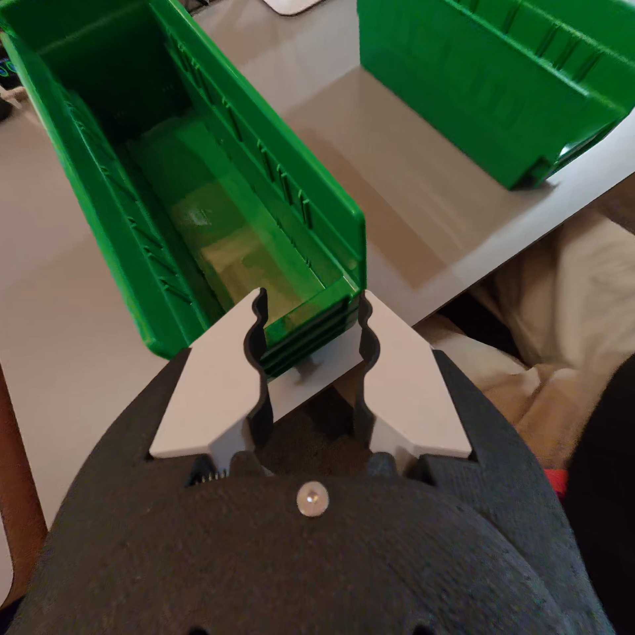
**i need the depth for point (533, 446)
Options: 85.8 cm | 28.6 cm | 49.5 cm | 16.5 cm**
28.6 cm

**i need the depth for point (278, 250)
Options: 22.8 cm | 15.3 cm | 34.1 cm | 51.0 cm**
22.8 cm

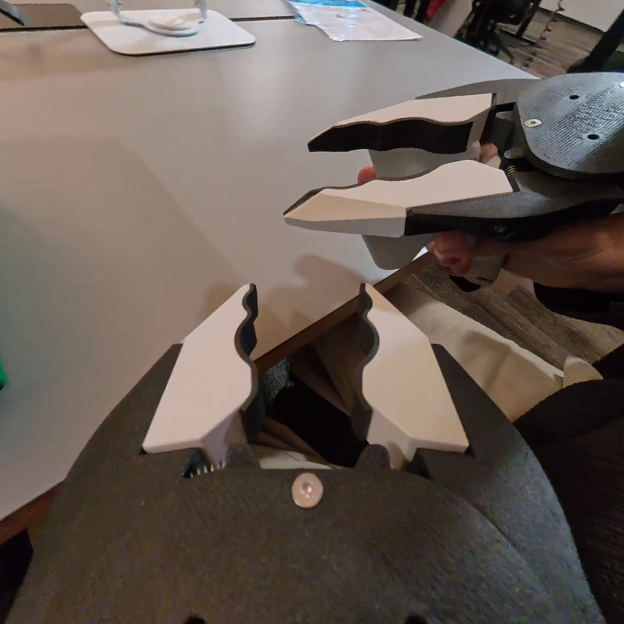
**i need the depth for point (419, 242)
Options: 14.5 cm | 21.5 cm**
14.5 cm

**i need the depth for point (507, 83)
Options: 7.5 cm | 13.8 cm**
13.8 cm

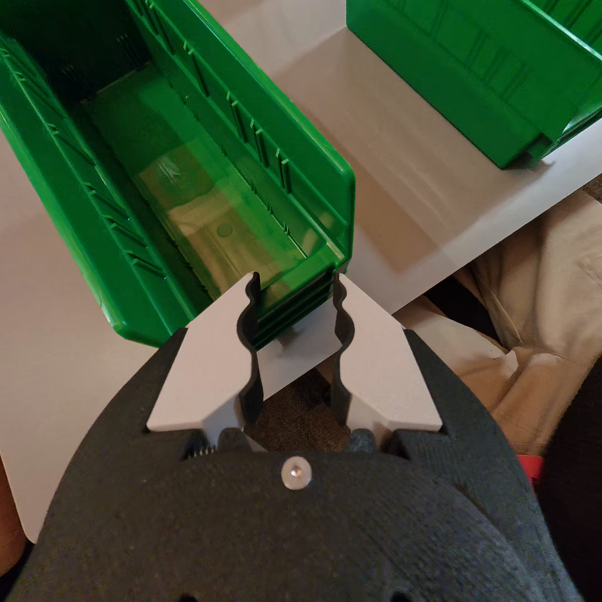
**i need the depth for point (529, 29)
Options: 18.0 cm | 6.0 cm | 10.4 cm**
18.0 cm

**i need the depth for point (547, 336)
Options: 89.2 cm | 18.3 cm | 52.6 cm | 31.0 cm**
31.0 cm

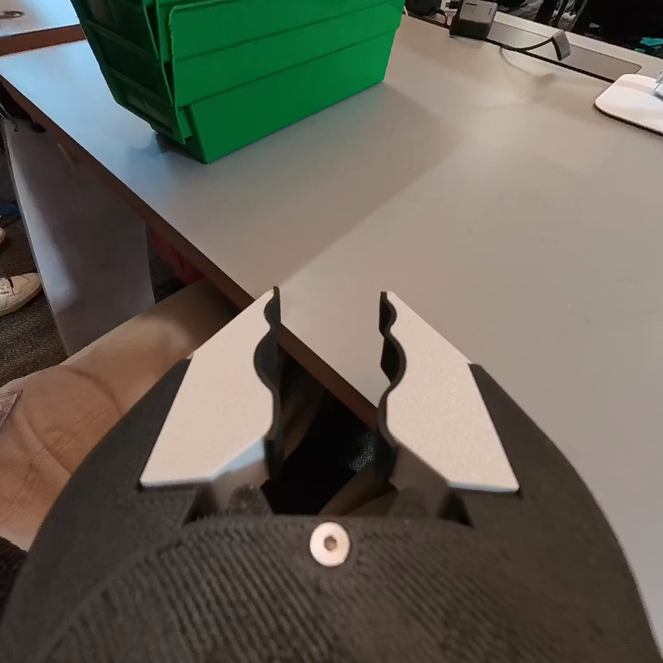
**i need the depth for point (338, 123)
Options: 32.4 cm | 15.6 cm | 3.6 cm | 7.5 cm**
32.4 cm

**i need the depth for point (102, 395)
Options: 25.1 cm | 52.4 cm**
25.1 cm

